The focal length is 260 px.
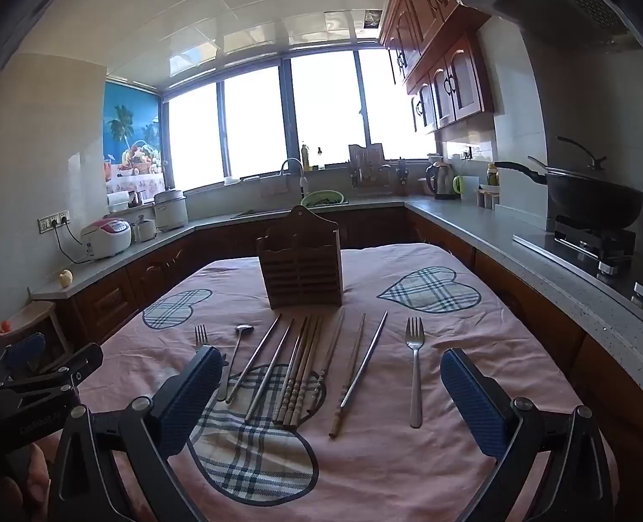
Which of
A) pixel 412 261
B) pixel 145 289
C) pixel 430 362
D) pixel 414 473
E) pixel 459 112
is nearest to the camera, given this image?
pixel 414 473

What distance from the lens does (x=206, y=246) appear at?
1.726 m

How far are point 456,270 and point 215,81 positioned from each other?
262.7cm

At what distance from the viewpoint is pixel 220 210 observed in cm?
222.9

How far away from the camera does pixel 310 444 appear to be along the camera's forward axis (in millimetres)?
205

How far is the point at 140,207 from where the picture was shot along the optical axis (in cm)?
167.0

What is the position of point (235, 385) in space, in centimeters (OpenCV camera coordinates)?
(-11.1, 15.6, 29.4)

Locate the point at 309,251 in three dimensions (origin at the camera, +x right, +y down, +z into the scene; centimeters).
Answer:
(-2.0, -1.6, 45.8)

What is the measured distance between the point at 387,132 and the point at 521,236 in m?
1.862

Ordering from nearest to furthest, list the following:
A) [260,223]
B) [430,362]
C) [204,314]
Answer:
[430,362], [204,314], [260,223]

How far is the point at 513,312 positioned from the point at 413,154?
1997mm

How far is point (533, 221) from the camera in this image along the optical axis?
70.3 centimetres

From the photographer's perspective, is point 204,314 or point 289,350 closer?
point 289,350

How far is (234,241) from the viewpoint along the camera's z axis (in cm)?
170.1

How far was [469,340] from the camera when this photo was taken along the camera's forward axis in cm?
30.3

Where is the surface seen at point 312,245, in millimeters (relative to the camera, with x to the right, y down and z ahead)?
(-17, -29, 505)

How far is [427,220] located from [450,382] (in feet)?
3.681

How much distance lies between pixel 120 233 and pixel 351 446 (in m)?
1.510

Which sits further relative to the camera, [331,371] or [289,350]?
[289,350]

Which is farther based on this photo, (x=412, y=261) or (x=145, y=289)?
(x=145, y=289)

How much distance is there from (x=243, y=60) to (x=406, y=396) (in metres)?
2.764

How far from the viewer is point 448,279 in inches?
19.69

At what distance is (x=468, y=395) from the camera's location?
7.3cm
